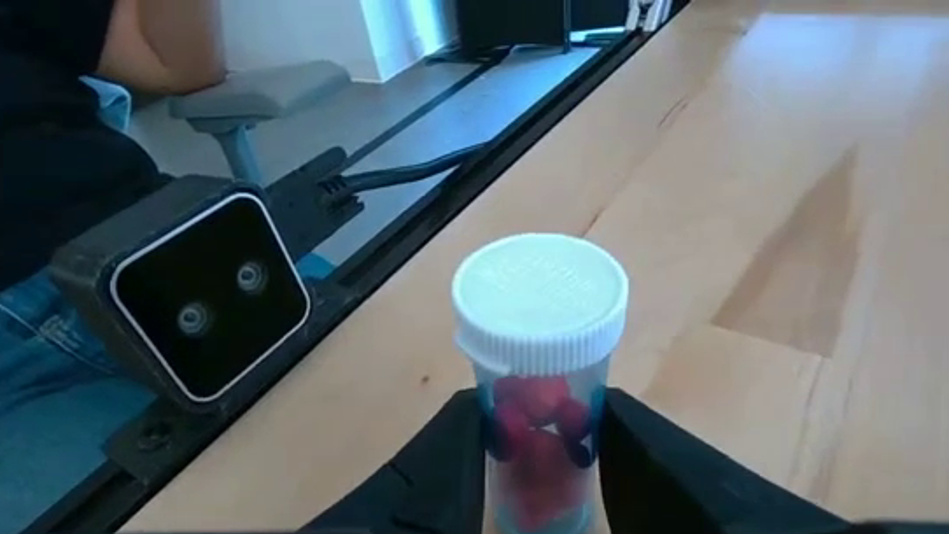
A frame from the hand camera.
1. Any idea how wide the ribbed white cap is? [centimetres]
That'd be about 2.4 centimetres.
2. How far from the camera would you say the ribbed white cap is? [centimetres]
About 8.5 centimetres from the camera.
